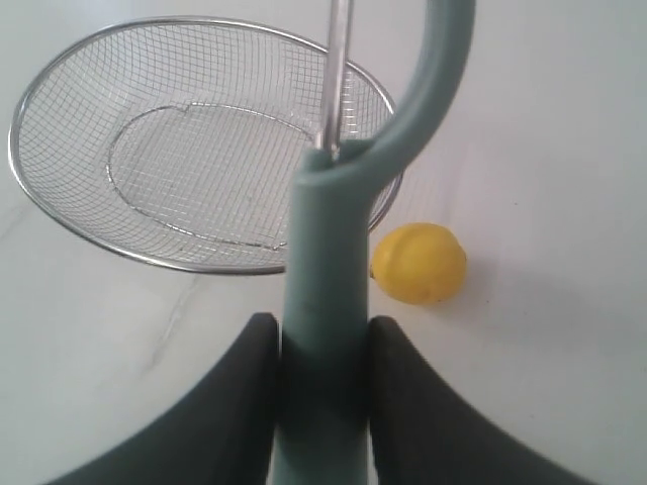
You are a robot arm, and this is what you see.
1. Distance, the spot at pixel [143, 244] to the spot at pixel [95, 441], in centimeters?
14.1 cm
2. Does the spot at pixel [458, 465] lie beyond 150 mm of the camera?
No
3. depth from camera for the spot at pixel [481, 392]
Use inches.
13.4 in
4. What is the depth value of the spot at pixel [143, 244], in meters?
0.385 m
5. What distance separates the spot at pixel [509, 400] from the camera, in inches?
13.3 in
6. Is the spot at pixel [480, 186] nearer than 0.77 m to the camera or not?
Yes
